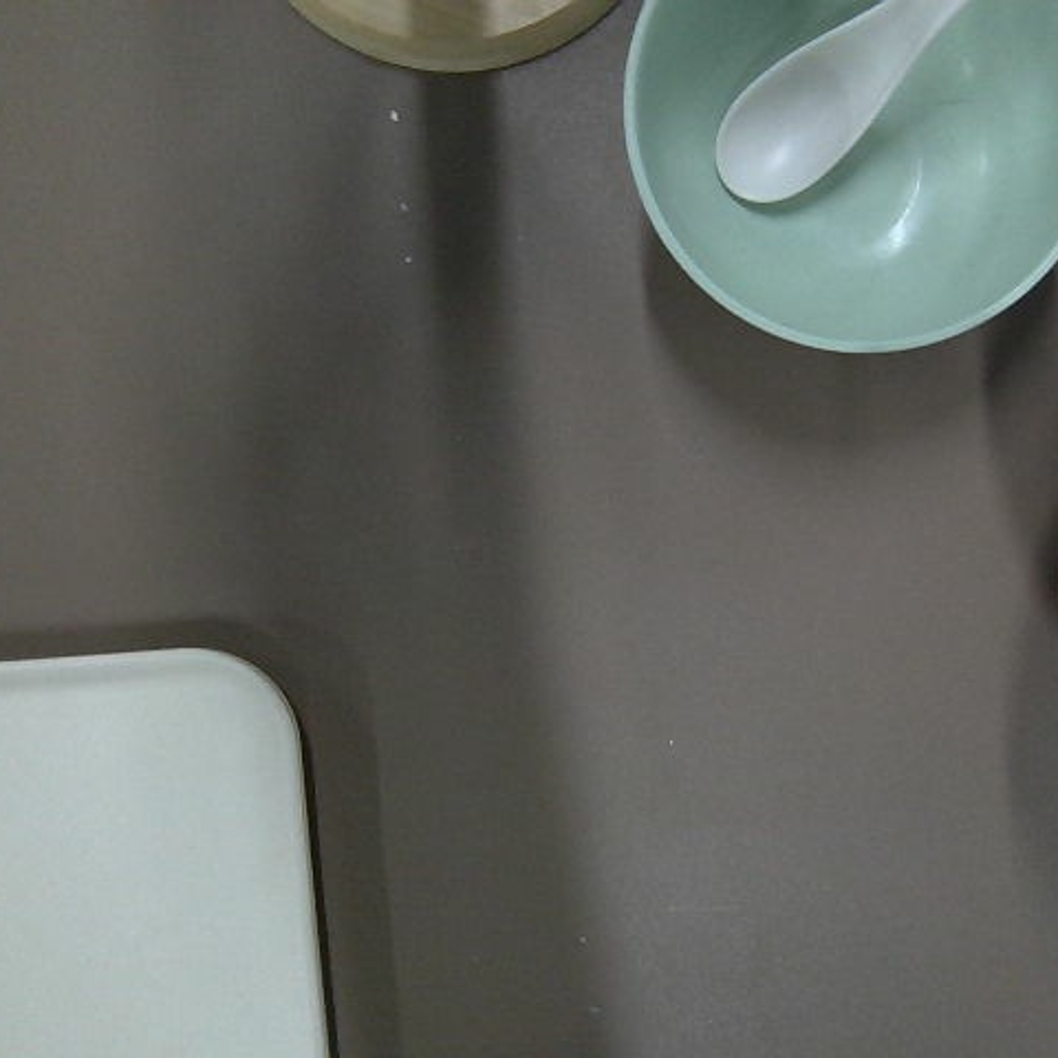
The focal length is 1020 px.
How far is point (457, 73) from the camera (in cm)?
33.4
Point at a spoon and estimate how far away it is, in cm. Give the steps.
Pixel: (796, 124)
Opposite edges: (800, 47), (871, 119)
Size in pixels = √((871 − 800)² + (119 − 47)²) = 101 px
Physical size ≈ 3.1 cm
Distance from the camera = focal length × physical size / size in pixels = 1020 × 3.1 / 101 = 31.3 cm
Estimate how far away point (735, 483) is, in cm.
34.1
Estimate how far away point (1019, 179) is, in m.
0.306
